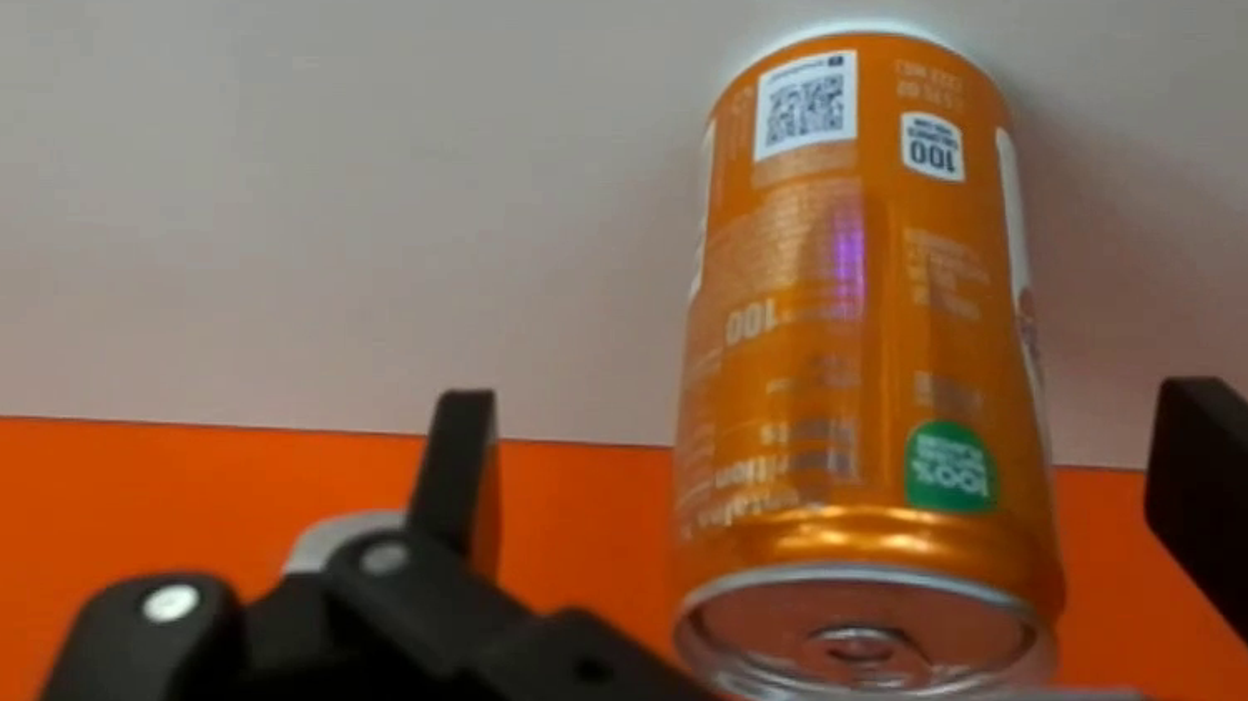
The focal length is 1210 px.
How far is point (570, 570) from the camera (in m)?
0.323
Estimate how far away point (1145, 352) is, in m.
0.275
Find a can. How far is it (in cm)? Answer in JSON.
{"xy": [869, 577], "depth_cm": 14.8}
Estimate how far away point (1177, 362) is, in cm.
27.6
